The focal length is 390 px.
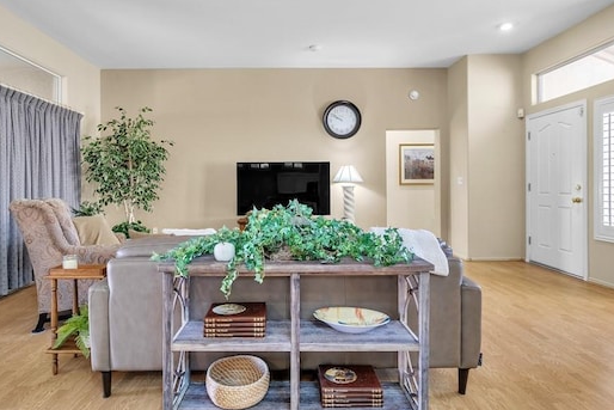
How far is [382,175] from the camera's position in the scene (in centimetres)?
594

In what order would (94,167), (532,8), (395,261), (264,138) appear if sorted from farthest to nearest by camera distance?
1. (264,138)
2. (94,167)
3. (532,8)
4. (395,261)

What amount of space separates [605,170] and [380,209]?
8.82ft

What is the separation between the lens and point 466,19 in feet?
14.0

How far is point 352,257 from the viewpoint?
1.63m

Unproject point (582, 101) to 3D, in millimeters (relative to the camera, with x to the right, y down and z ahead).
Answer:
(3009, -1145, 4451)

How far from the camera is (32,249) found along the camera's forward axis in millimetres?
2833

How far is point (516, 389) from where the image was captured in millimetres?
2138

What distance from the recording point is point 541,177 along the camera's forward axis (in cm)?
516

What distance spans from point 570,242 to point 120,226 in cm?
532

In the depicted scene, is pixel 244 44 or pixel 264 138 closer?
pixel 244 44

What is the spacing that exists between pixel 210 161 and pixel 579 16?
4808mm

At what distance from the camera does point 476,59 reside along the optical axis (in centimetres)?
542

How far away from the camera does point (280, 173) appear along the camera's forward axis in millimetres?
5660

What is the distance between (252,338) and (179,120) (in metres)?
4.82

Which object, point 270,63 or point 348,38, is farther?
point 270,63

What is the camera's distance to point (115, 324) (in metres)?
1.85

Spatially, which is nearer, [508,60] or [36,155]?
[36,155]

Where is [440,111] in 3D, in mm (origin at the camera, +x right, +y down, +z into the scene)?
(2014, -1423, 6028)

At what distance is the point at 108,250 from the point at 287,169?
316 cm

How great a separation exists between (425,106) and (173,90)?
3.83 m

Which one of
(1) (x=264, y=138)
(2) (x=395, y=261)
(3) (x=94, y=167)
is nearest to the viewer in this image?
(2) (x=395, y=261)

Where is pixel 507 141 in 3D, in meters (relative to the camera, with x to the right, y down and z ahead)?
(2.73, -0.87, 5.51)
